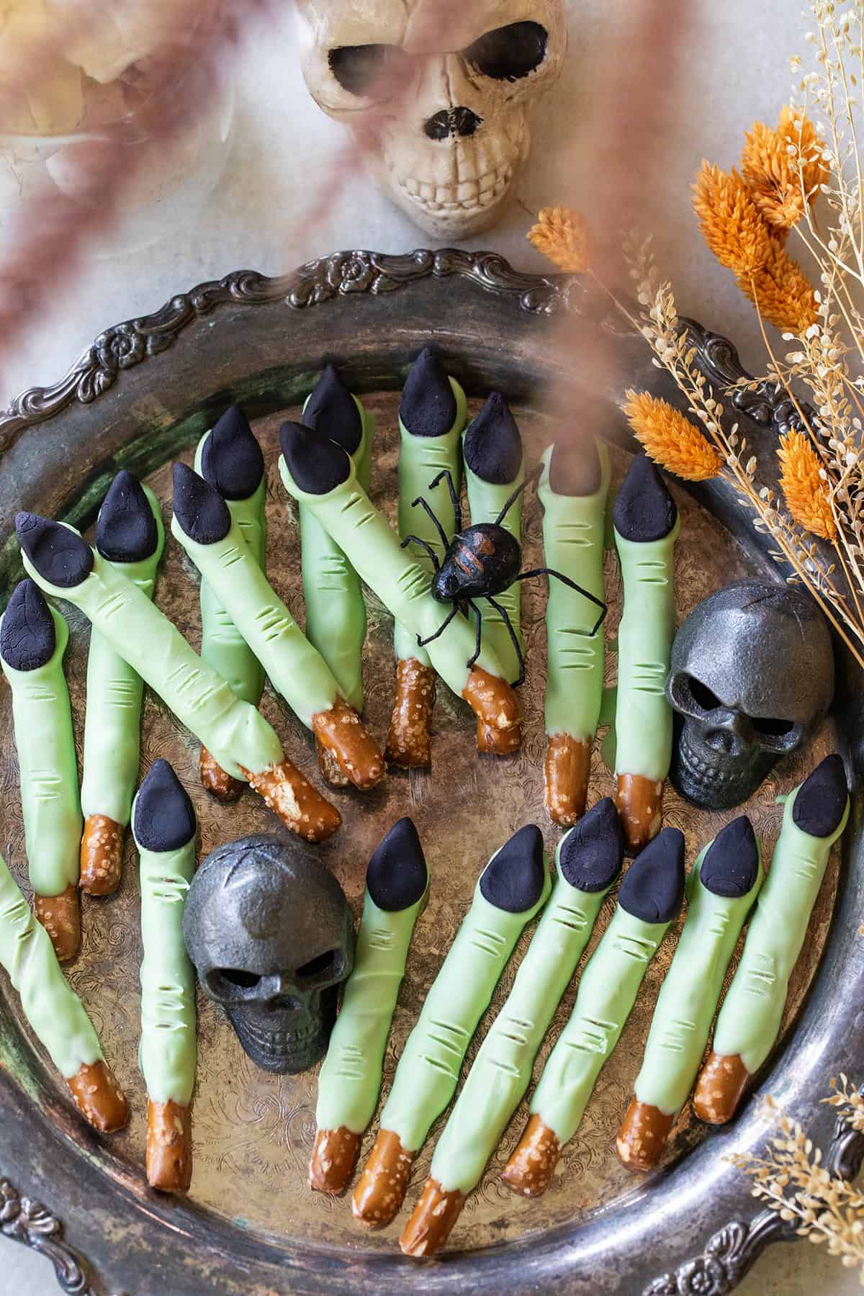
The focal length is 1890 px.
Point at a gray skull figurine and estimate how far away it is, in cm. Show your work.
Position in the image: (271, 947)
Edge pixels: (248, 839), (297, 1069)
Span in the image = √((297 - 248)² + (1069 - 839)²) = 235 px
True span ≈ 6.5 cm
Distance = focal length × true span / span in the image = 1890 × 6.5 / 235 = 52.3 cm
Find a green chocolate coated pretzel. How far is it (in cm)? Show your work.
Position in the image: (515, 1037)
Edge pixels: (447, 1190), (564, 840)
Span in the image = √((564 - 447)² + (1190 - 840)²) = 369 px
True span ≈ 10.6 cm
Distance = focal length × true span / span in the image = 1890 × 10.6 / 369 = 54.3 cm
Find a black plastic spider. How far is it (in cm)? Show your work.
Position in the image: (482, 567)
Edge pixels: (428, 486), (523, 680)
Span in the image = √((523 - 428)² + (680 - 486)²) = 216 px
True span ≈ 6.1 cm
Distance = focal length × true span / span in the image = 1890 × 6.1 / 216 = 53.4 cm
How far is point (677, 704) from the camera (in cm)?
53.9
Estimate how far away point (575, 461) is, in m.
0.559
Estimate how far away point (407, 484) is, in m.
0.567
